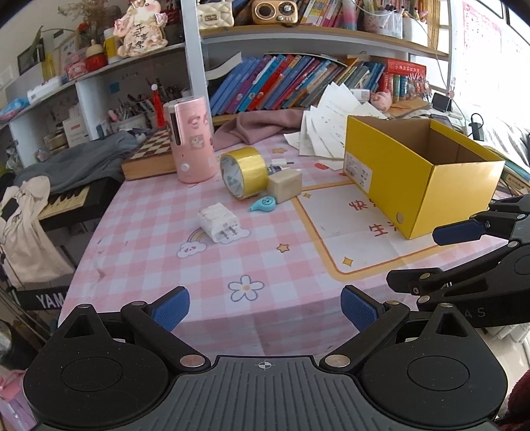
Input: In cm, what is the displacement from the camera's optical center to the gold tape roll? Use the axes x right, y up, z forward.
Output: [-3.1, 8.2, 35.4]
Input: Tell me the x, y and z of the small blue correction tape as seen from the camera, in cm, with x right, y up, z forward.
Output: [-0.5, 3.7, 37.6]
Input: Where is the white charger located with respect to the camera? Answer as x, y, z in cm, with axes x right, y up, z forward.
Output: [-6.1, 0.4, 32.1]
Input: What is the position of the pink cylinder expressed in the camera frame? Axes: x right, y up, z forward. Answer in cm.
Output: [-13.4, 16.1, 41.2]
